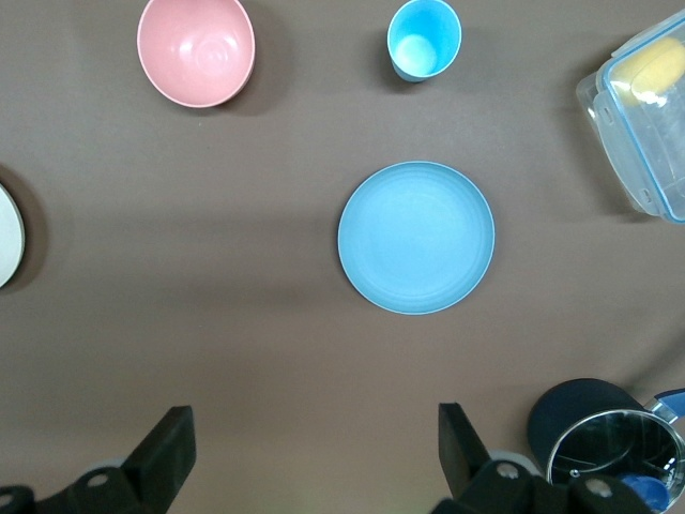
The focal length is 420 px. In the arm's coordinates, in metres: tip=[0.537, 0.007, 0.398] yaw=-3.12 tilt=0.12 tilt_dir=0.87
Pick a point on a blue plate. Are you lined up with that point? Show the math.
Blue plate: pixel (415, 237)
Spot straight below the gripper: (357, 242)
Error right in the image ≈ 0.078 m
Error up in the image ≈ 0.006 m
Image right, in the arm's axes = (cos(yaw), sin(yaw)) = (cos(-3.12), sin(-3.12)) = (-1.000, -0.022)
Image up, in the arm's axes = (-sin(yaw), cos(yaw)) = (0.022, -1.000)
Move = error right · image right + error up · image up = 0.078 · (-1.000, -0.022) + 0.006 · (0.022, -1.000) = (-0.078, -0.008) m
Target = tip + move = (0.537, 0.007) + (-0.078, -0.008) = (0.459, -0.001) m
Length of the move = √((-0.078)² + (-0.008)²) = 0.078 m
Lined up (within 0.02 m)? 0.078 ≥ 0.02, so no
